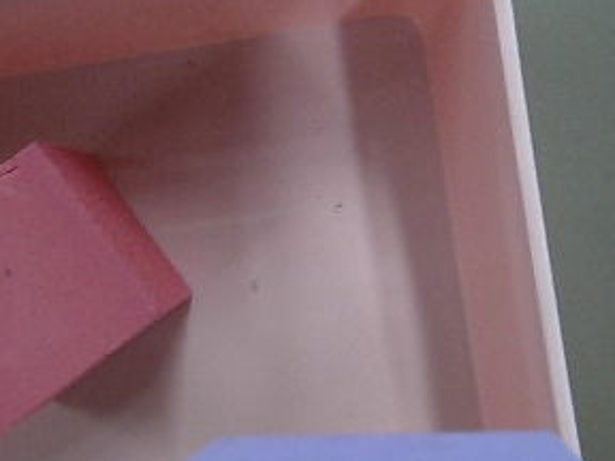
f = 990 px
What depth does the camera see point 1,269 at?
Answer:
11.1 inches.
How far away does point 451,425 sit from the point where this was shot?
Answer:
13.4 inches.
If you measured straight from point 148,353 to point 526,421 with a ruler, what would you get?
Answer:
5.2 inches.
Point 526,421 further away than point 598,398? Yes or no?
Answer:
No.
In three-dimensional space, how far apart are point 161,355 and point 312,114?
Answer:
3.9 inches.
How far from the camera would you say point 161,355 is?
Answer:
13.5 inches.
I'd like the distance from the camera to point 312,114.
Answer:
13.3 inches.
